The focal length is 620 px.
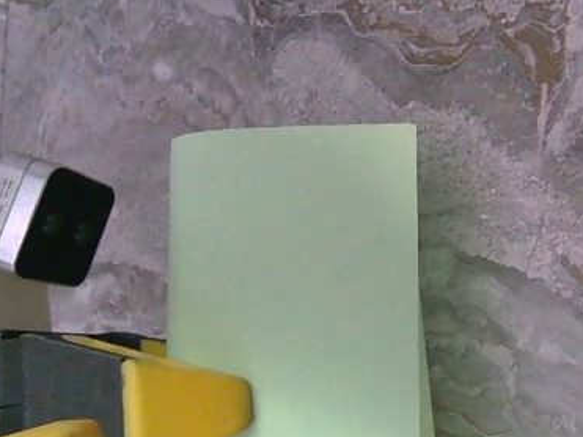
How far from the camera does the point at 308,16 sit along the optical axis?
0.299 meters

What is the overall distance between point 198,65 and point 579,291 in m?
0.280

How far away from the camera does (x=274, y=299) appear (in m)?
0.199

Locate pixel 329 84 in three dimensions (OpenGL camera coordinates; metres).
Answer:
(0.018, 0.062, -0.281)

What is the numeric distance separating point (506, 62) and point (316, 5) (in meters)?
0.119

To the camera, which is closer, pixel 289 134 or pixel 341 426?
pixel 341 426

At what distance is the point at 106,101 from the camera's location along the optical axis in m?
0.512

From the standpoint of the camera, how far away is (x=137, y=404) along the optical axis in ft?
0.580

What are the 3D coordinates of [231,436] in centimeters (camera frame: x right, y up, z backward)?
(-1.8, -6.6, -18.9)

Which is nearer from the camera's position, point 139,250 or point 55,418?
point 55,418

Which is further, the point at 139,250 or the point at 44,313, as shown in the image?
the point at 139,250

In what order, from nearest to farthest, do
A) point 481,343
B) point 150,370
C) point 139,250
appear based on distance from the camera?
1. point 150,370
2. point 481,343
3. point 139,250

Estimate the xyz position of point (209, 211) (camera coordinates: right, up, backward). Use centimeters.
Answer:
(-2.7, 0.2, -21.4)

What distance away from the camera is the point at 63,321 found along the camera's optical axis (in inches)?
21.39

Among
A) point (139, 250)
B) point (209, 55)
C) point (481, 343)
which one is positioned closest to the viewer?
point (481, 343)

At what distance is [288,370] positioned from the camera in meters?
0.194

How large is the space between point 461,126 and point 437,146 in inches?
0.50

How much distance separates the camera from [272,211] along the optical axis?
8.06 inches

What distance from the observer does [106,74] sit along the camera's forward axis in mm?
518

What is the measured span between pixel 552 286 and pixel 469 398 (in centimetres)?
5.0

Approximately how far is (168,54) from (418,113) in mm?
240

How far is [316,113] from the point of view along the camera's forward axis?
287mm

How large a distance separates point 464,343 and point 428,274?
2.9 cm
